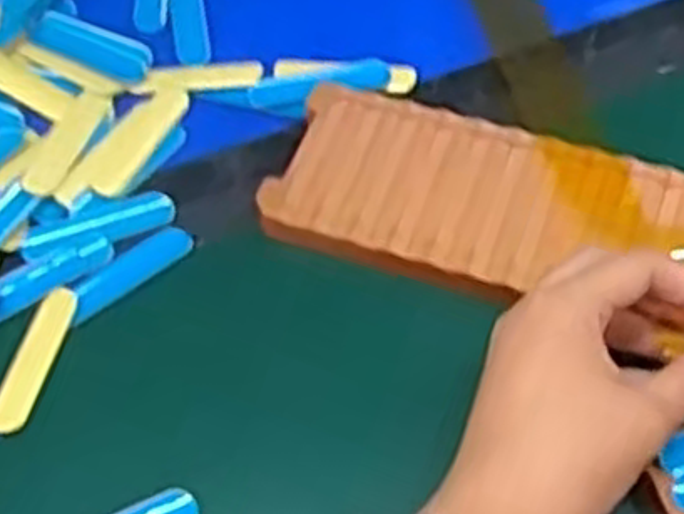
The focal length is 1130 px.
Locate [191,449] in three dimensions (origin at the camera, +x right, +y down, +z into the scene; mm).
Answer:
(-55, 70, 412)

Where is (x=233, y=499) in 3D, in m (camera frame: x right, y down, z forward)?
(-0.039, 0.087, 0.401)

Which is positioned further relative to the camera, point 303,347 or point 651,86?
point 651,86

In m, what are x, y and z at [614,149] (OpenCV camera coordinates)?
(0.111, -0.044, 0.463)

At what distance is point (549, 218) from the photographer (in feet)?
1.457

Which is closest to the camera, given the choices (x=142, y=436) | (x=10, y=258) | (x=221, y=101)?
(x=142, y=436)

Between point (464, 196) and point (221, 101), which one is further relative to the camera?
point (221, 101)

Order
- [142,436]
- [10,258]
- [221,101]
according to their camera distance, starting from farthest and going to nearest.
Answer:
[221,101] > [10,258] > [142,436]

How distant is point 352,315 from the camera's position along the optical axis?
43.4 cm

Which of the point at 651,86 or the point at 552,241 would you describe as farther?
the point at 651,86

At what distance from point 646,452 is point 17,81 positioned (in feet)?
1.057

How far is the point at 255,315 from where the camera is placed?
0.441 metres

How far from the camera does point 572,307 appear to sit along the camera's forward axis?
0.365 m

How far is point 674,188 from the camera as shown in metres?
0.448

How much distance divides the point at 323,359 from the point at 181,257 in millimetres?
77

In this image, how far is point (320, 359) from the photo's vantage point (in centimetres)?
42.7

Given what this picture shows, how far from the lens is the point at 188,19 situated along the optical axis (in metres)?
0.537

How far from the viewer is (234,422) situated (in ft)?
1.366

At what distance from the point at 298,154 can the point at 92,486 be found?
0.157m

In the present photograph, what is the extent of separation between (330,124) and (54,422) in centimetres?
16.6

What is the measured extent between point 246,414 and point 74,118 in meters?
0.167

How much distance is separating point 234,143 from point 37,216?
0.293 feet

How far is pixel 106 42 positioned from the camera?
0.528m
